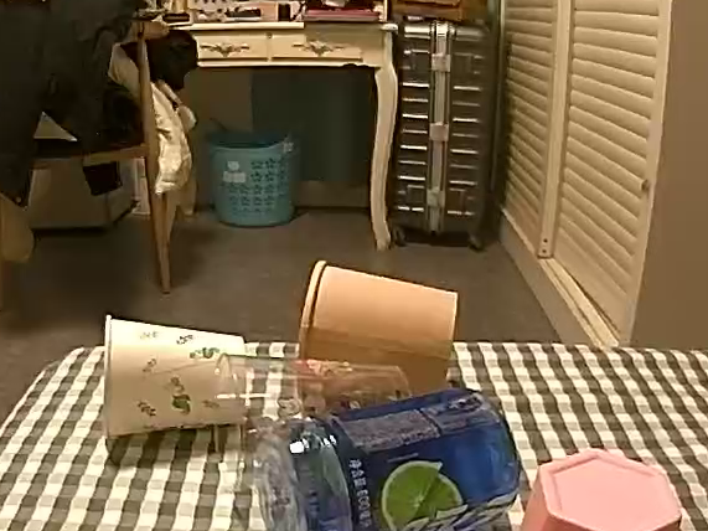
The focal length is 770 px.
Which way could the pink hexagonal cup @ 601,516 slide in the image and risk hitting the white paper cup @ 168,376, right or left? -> left
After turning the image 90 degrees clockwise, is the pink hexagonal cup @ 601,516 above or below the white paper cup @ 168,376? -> below
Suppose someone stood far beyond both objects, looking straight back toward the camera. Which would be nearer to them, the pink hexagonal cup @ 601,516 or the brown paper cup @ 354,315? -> the brown paper cup
